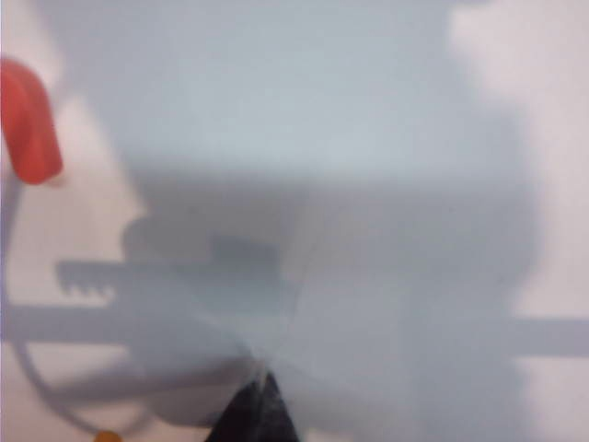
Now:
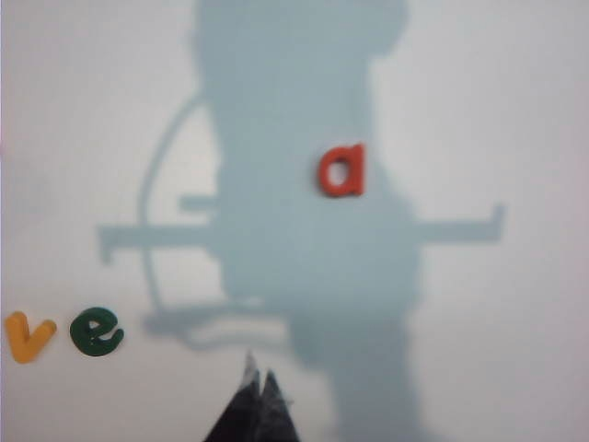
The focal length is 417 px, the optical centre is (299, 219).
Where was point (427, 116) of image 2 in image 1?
out of view
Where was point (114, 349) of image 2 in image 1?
out of view
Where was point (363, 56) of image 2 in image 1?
out of view
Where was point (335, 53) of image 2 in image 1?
out of view
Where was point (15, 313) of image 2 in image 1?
[101, 432]
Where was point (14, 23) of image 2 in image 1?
out of view
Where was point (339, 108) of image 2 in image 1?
out of view
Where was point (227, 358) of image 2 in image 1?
out of view
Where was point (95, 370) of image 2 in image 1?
out of view
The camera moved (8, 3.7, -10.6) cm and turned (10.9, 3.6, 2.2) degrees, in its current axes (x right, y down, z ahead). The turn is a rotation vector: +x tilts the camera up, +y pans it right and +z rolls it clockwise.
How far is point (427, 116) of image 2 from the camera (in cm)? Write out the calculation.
Same point in image 1: out of view, so can't triangulate
Depth ≈ 19.3 cm
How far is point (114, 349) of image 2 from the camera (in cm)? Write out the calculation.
Same point in image 1: out of view, so can't triangulate
Depth ≈ 21.5 cm
